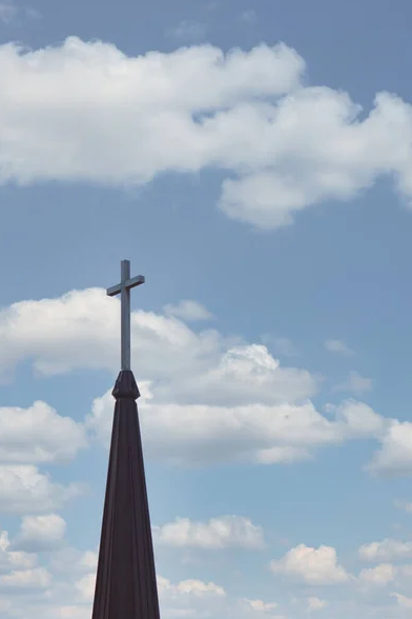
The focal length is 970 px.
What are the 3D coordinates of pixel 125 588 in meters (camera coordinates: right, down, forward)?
(-1.27, 4.40, 15.30)

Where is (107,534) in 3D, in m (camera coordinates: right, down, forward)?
(-1.60, 3.65, 15.80)

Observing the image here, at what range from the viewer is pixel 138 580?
50.5 ft

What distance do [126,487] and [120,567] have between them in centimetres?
129

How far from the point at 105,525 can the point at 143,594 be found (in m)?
1.31

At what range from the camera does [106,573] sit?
50.9 ft

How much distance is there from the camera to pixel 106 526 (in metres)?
15.9

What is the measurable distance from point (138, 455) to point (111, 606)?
2.47m

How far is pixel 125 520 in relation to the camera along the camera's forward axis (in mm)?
15716

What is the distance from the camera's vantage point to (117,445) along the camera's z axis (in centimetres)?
1620

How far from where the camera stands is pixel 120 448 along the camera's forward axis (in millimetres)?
16148

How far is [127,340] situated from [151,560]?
3.71 m

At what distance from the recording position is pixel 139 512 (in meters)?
15.8

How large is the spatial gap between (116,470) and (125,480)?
9.2 inches

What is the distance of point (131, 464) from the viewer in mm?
16070

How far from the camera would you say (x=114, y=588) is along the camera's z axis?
50.1 ft

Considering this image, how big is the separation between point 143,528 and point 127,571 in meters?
0.72

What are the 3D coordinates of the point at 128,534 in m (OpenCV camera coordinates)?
(-1.25, 3.62, 15.65)
